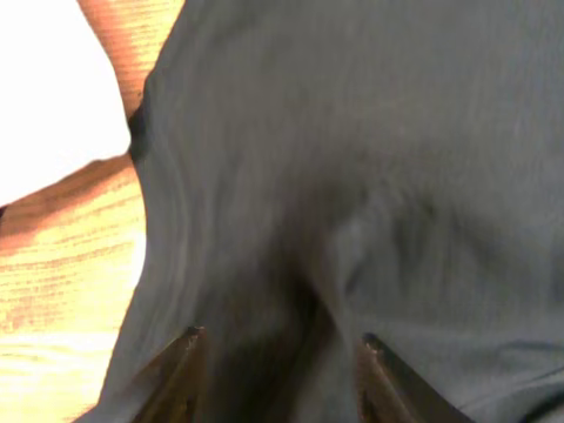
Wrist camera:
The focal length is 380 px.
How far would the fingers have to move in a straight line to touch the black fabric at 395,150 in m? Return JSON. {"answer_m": 0.142}
